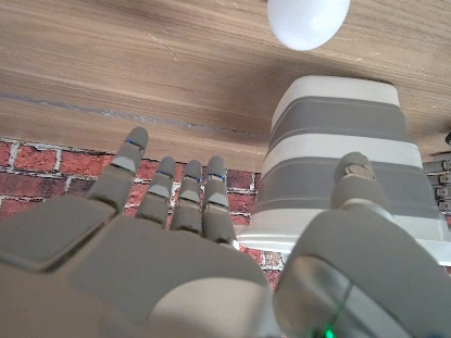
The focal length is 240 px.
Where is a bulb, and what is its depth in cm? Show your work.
Pixel: (309, 7)
Edges: (267, 9), (348, 9)
Size in the image = 348 - 267 = 81 px
Real size ~ 5.6 cm
Distance = focal length * real size / size in the image = 240 * 5.6 / 81 = 16.6 cm
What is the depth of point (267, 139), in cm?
51.4
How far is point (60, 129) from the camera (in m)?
0.549
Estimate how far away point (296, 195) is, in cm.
25.2
